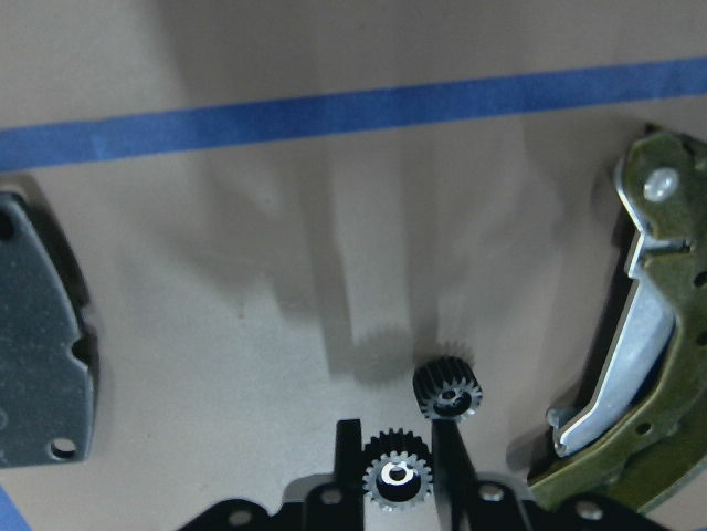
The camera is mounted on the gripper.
viewer distance to the bearing gear at <394, 478>:
157 millimeters
point <37, 38> distance from viewpoint:
108 millimeters
distance the bearing gear at <394, 478> to the brown paper at <276, 220>:
86 millimeters
Euclidean point <127, 426>–the brake shoe at <652, 332>:
172 millimeters
measured depth of the brown paper at <276, 220>:
138 millimeters
the brake shoe at <652, 332> camera distance:
165 millimeters
